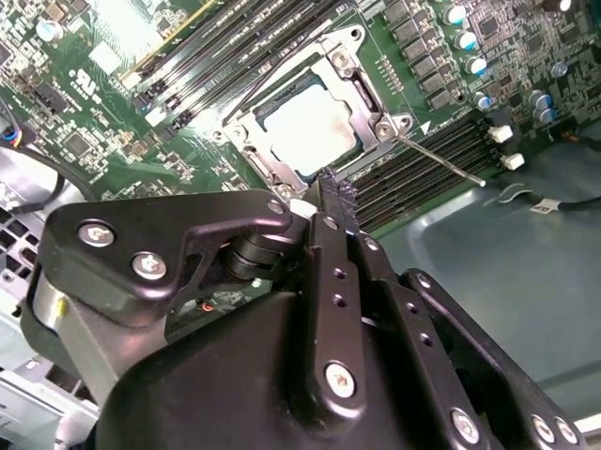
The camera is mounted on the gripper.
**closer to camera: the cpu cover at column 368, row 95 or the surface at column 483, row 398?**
the surface at column 483, row 398

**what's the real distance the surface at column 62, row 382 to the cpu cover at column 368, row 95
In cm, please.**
25.3 centimeters

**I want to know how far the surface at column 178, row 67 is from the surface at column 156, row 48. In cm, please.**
1.5 centimeters

